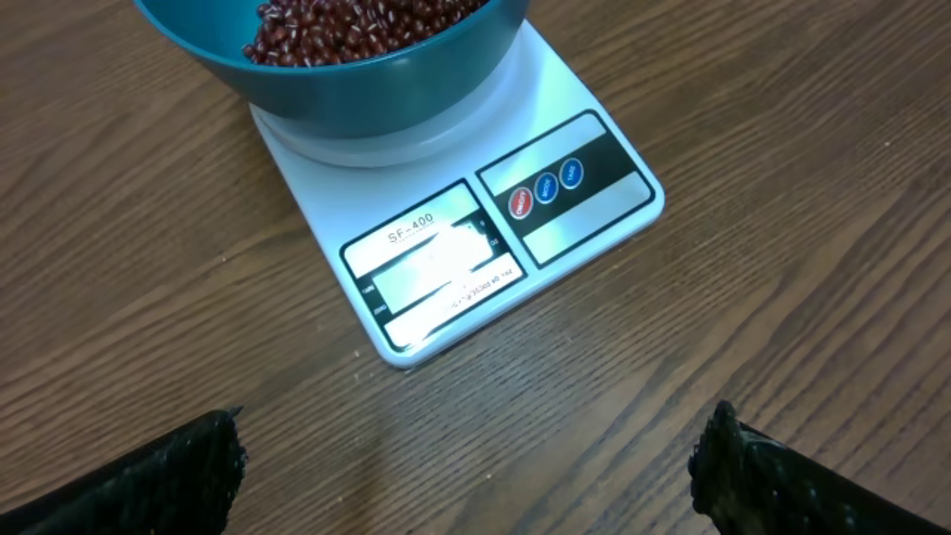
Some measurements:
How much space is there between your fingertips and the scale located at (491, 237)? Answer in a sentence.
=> The gap is 136 millimetres.
